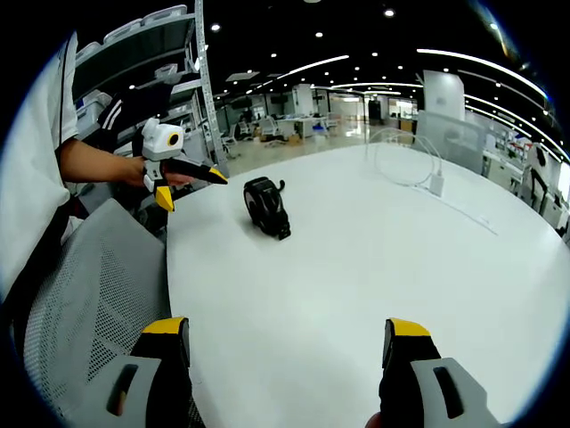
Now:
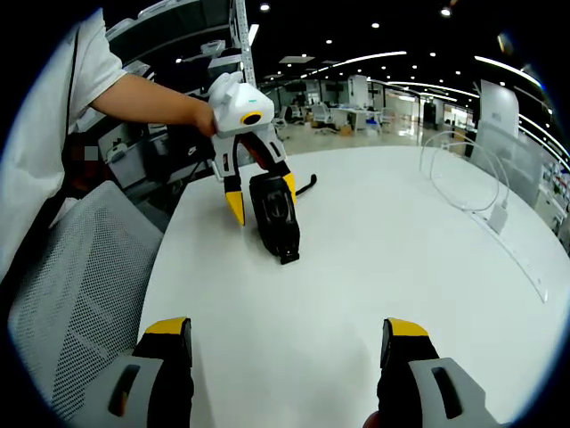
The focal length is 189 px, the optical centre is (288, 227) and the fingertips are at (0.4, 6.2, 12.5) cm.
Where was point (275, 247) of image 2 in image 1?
[273, 228]
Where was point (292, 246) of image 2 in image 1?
[284, 226]
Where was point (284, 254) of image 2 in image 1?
[280, 232]
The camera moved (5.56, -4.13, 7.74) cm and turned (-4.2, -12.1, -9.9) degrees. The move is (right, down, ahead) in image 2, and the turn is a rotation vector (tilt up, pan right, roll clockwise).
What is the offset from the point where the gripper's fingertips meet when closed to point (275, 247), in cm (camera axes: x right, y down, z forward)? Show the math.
In image 1: (273, 228)
Lens distortion: small
Corrected for the turn = (273, 228) rotated by (4.2, 12.1, 9.9) degrees = (314, 215)
Parallax in x = 314 − 275 = 39 px
Pixels from centre = 314 − 288 = 26 px
Depth = (focal length × move right − pixels from centre × move ahead) / parallax = (189 × 5.56 − 26 × 7.74) / 39 = (1050.84 − 201.24) / 39 = 849.6 / 39 = 21.8 cm
Right of the camera = (x − centre x) × depth / focal length = (275 − 288) × 21.8 / 189 = -1.5 cm
Down from the camera = (y − centre y) × depth / focal length = (247 − 227) × 21.8 / 189 = 2.3 cm
Offset = (right, down, depth) − fingertips = (-1.5, 2.3, 21.8) − (0.4, 6.2, 12.5) = (-1.9, -3.9, 9.3) cm
Between the fingers? no
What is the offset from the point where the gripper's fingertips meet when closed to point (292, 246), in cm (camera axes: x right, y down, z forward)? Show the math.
In image 1: (284, 226)
Lens distortion: small
Corrected for the turn = (284, 226) rotated by (4.2, 12.1, 9.9) degrees = (326, 215)
Parallax in x = 326 − 292 = 34 px
Pixels from centre = 326 − 288 = 38 px
Depth = (focal length × move right − pixels from centre × move ahead) / parallax = (189 × 5.56 − 38 × 7.74) / 34 = (1050.84 − 294.12) / 34 = 756.72 / 34 = 22.3 cm
Right of the camera = (x − centre x) × depth / focal length = (292 − 288) × 22.3 / 189 = 0.5 cm
Down from the camera = (y − centre y) × depth / focal length = (246 − 227) × 22.3 / 189 = 2.2 cm
Offset = (right, down, depth) − fingertips = (0.5, 2.2, 22.3) − (0.4, 6.2, 12.5) = (0.1, -4.0, 9.8) cm
Between the fingers? no
